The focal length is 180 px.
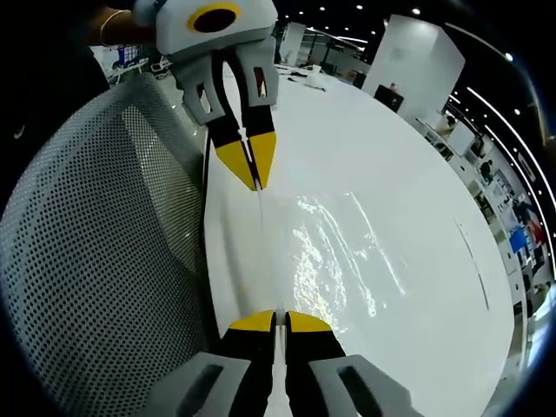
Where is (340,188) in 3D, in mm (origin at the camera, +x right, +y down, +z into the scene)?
(94, -52, 268)

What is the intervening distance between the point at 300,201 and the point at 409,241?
0.191 meters

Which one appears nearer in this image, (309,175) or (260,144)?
(260,144)

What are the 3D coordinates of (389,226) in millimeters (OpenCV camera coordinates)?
(171, 7, 247)

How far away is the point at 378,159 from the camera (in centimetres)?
36.6

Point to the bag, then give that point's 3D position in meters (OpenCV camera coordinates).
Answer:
(340,252), at (0.072, 0.035, 0.203)

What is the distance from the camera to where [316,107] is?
1.594 ft

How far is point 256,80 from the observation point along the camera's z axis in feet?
0.346

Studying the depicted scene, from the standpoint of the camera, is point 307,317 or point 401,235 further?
point 401,235

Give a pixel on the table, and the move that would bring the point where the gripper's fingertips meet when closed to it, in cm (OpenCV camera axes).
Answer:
[391, 148], offset (32.6, -27.7, 31.6)

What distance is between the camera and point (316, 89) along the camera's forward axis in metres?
0.674

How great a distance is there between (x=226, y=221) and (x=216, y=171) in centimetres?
8.4

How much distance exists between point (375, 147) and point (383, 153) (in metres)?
0.026

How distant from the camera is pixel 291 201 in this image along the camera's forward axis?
0.231 meters

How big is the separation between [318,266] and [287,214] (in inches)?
2.82

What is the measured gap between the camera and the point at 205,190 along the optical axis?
0.214 metres

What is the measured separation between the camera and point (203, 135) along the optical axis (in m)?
0.279

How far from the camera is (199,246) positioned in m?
0.185

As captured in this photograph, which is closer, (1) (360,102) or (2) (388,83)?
(1) (360,102)
